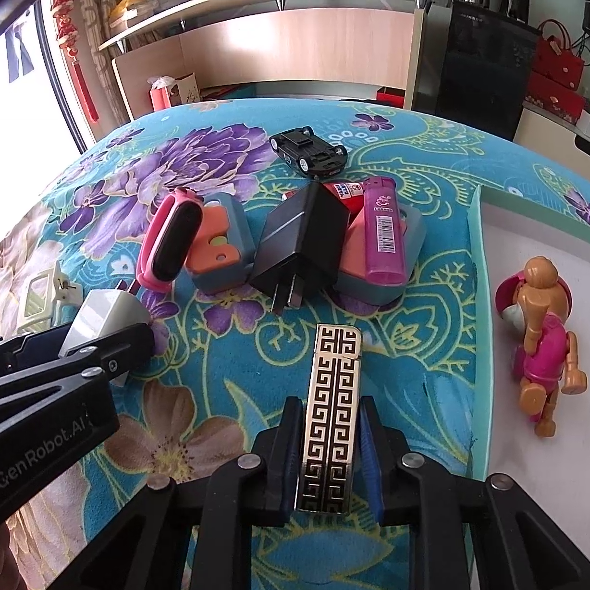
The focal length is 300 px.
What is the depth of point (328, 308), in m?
0.150
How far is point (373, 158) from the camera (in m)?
0.215
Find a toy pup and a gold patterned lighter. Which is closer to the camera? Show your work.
Toy pup: pixel (534, 300), depth ≈ 9.0 cm
Gold patterned lighter: pixel (333, 385), depth ≈ 11.6 cm
Depths: 9.0 < 11.6
Answer: toy pup
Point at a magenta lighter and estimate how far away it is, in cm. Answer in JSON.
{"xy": [384, 267], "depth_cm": 12.7}
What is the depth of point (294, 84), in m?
1.167
